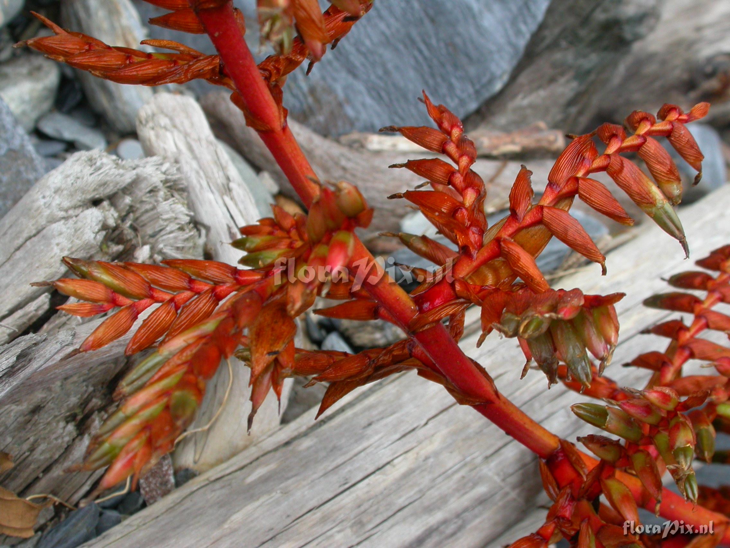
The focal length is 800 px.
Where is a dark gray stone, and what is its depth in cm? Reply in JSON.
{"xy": [71, 132], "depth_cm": 53.9}
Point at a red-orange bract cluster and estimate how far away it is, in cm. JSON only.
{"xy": [207, 322], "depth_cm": 23.4}
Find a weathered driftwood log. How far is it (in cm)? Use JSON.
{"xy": [222, 224], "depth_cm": 41.2}
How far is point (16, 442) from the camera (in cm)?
35.9
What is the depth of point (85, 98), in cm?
56.2
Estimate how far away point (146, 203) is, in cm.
39.4
